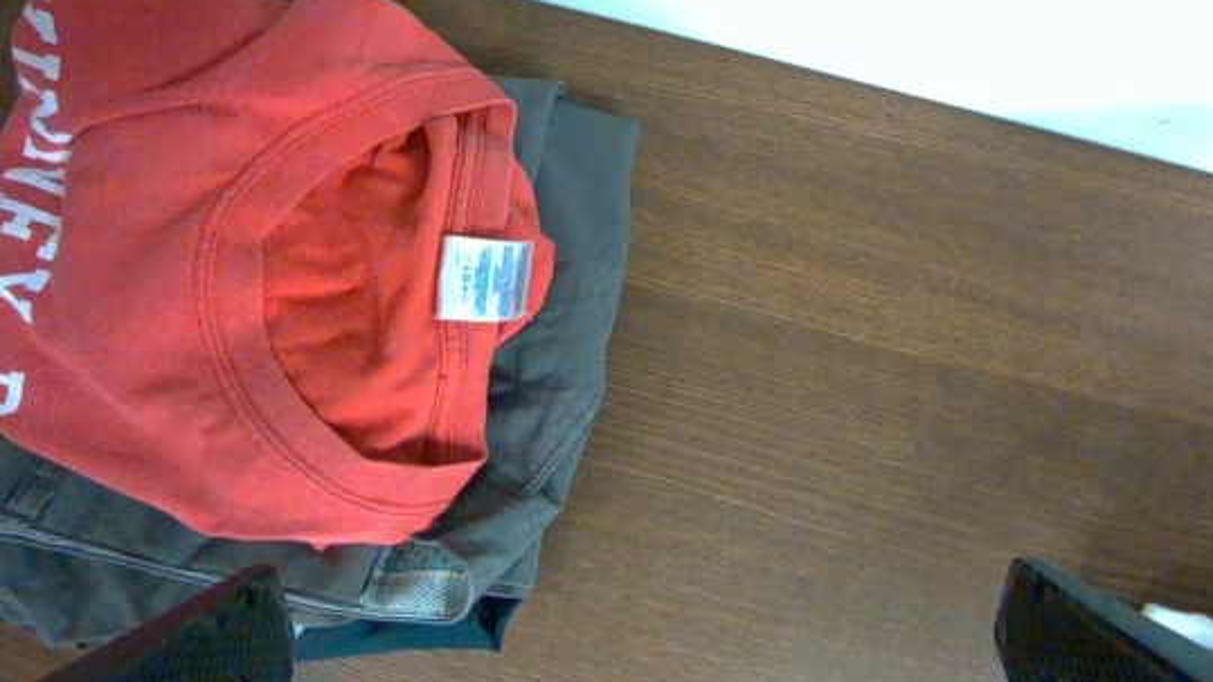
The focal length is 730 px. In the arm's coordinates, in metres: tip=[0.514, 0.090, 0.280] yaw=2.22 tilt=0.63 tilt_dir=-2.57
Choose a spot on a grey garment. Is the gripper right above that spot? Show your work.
Grey garment: at (86, 548)
Going straight down, the gripper lands at: (613, 505)
Offset right in the picture ≈ -0.212 m
Offset up in the picture ≈ -0.016 m
Picture right, in the arm's axes = (cos(yaw), sin(yaw)) = (cos(2.22), sin(2.22)) = (-0.605, 0.797)
Picture up, in the arm's axes = (-sin(yaw), cos(yaw)) = (-0.797, -0.605)
Move = offset right · picture right + offset up · picture up = -0.212 · (-0.605, 0.797) + (-0.016) · (-0.797, -0.605) = (0.141, -0.159) m
Goal = tip + move = (0.514, 0.090) + (0.141, -0.159) = (0.655, -0.069) m
Distance to move = √(0.141² + (-0.159)²) = 0.213 m
Lined up (within 0.02 m)? 0.213 ≥ 0.02, so no
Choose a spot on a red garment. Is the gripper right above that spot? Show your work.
Red garment: at (255, 142)
Going straight down, the gripper lands at: (613, 505)
Offset right in the picture ≈ -0.145 m
Offset up in the picture ≈ 0.143 m
Picture right, in the arm's axes = (cos(yaw), sin(yaw)) = (cos(2.22), sin(2.22)) = (-0.605, 0.797)
Picture up, in the arm's axes = (-sin(yaw), cos(yaw)) = (-0.797, -0.605)
Move = offset right · picture right + offset up · picture up = -0.145 · (-0.605, 0.797) + 0.143 · (-0.797, -0.605) = (-0.026, -0.202) m
Goal = tip + move = (0.514, 0.090) + (-0.026, -0.202) = (0.488, -0.112) m
Distance to move = √((-0.026)² + (-0.202)²) = 0.204 m
Lined up (within 0.02 m)? 0.204 ≥ 0.02, so no
